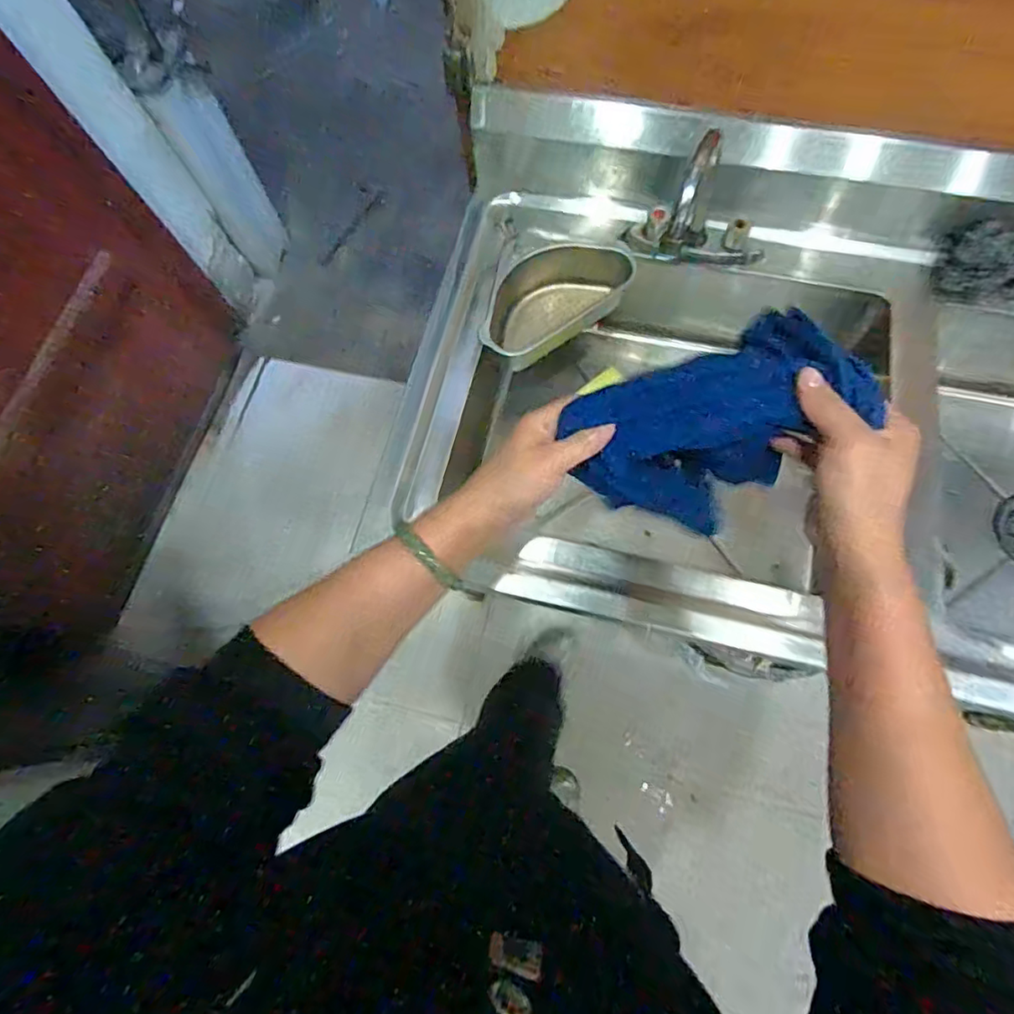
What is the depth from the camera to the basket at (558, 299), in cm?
77.4
